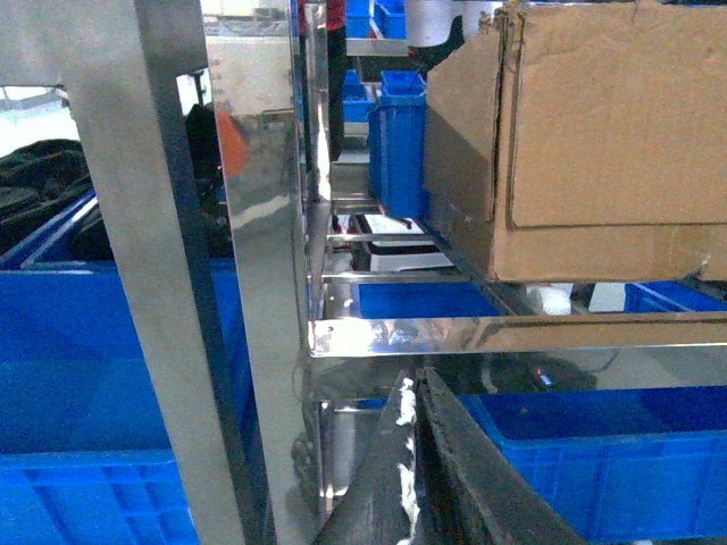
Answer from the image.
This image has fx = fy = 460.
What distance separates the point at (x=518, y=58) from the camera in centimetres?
31.0 cm
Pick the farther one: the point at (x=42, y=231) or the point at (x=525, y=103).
the point at (x=42, y=231)
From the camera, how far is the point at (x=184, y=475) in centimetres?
33.1 cm
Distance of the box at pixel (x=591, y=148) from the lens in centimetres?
33.1 cm
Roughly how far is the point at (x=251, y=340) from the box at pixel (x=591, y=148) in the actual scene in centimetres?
27.0 cm
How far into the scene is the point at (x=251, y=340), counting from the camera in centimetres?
27.3 cm
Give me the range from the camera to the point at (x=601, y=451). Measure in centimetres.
55.4 cm
